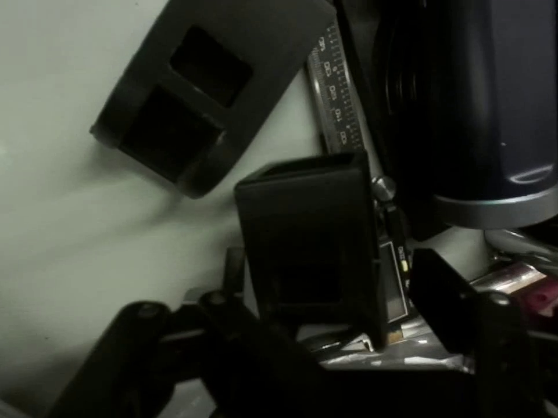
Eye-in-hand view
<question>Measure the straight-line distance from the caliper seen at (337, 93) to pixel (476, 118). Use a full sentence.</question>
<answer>Measured in 3D, the distance from the caliper seen at (337, 93) to pixel (476, 118) is 5.5 cm.</answer>
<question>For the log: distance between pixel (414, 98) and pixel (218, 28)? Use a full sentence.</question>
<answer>From pixel (414, 98) to pixel (218, 28) it is 9.3 cm.</answer>
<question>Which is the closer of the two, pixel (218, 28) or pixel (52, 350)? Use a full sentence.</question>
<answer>The nearer to the camera, of pixel (218, 28) and pixel (52, 350), is pixel (218, 28).</answer>
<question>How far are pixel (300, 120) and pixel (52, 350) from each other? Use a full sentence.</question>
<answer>In the real scene, pixel (300, 120) and pixel (52, 350) are separated by 14.9 cm, point to point.</answer>
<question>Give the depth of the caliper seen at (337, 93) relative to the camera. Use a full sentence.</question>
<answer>The caliper seen at (337, 93) appears at a camera distance of 18.4 cm.</answer>
